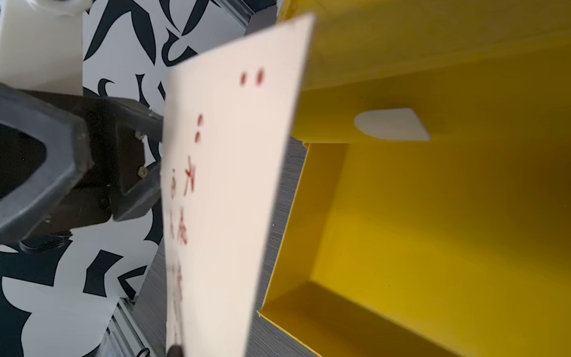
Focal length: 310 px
is the spot at column 124, row 118 further away than 0.2 metres from cam
Options: Yes | No
No

What's the distance between the spot at column 118, row 257 and the spot at column 564, row 194?
Options: 0.328 metres | 0.709 metres
0.709 metres

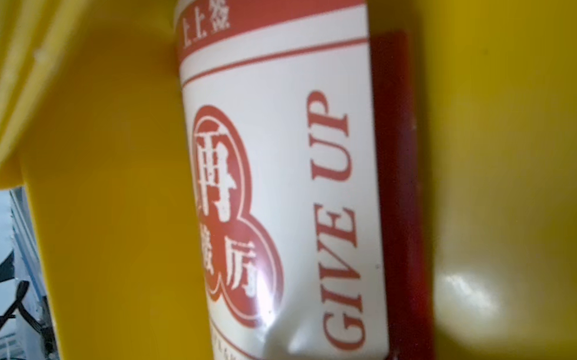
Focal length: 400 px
is the cream emblem card at pixel column 298, row 152 further away than 0.12 metres from cam
Options: Yes | No
No

What's the distance between the spot at column 293, row 150 and the cream emblem card at pixel column 298, row 152?
0.001 metres

